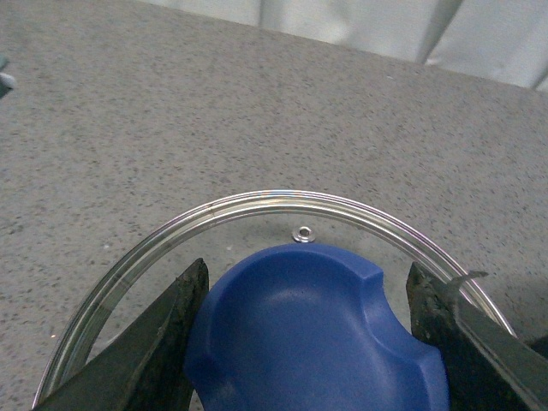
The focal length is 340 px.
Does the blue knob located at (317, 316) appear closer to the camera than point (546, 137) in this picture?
yes
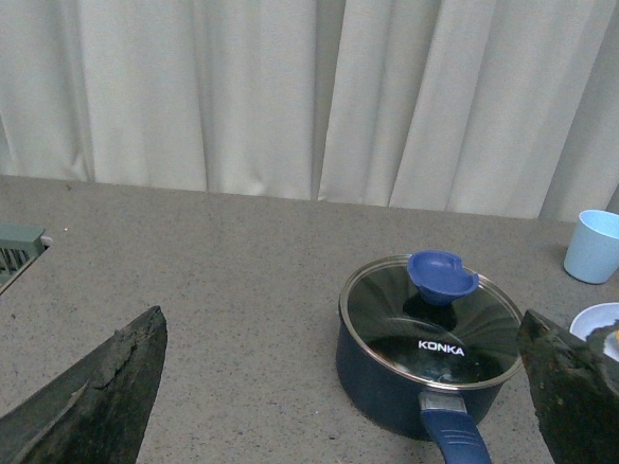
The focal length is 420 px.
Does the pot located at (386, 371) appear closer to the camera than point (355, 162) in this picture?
yes
